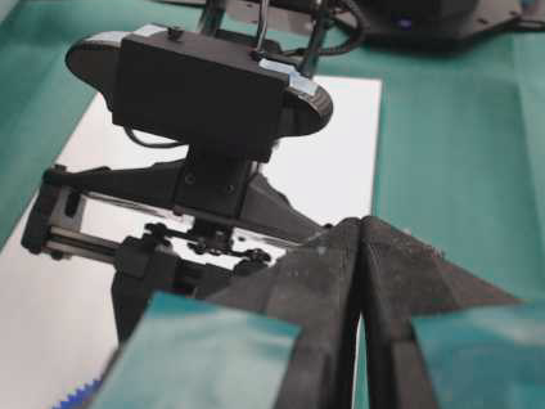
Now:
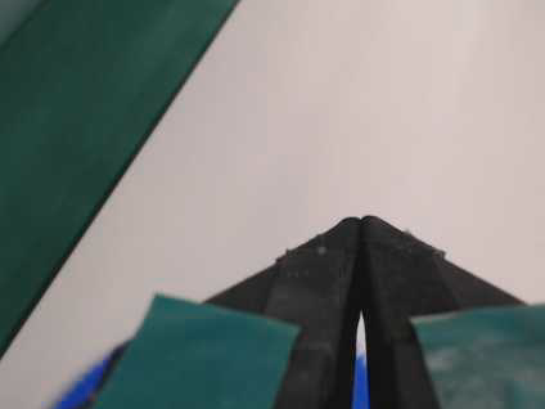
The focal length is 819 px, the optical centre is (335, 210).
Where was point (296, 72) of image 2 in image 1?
[73, 295]
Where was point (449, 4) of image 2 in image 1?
hidden
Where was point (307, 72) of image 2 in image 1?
[85, 293]
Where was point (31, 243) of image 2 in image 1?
out of view
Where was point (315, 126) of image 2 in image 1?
[95, 347]
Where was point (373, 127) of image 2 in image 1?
hidden
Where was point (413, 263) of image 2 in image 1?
on the gripper
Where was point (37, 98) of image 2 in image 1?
out of view
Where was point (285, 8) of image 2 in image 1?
hidden
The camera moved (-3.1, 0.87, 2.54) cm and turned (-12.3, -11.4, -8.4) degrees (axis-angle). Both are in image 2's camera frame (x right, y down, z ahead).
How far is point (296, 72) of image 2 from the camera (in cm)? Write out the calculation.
Same point in image 1: (73, 295)
Lens distortion: small
Corrected for the turn = (73, 295) rotated by (12.3, 11.4, 8.4) degrees = (247, 93)
Parallax in x = 247 − 296 = -49 px
Pixels from centre = 247 − 335 = -88 px
Depth = (focal length × move right − pixels from centre × move ahead) ÷ parallax = (819 × (-3.1) − (-88) × 2.54) ÷ (-49) = (-2538.9 − (-223.52)) ÷ (-49) = -2315.38 ÷ (-49) = 47.3 cm
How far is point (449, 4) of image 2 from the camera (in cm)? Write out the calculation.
Same point in image 1: hidden, so can't triangulate
Depth ≈ 51.1 cm
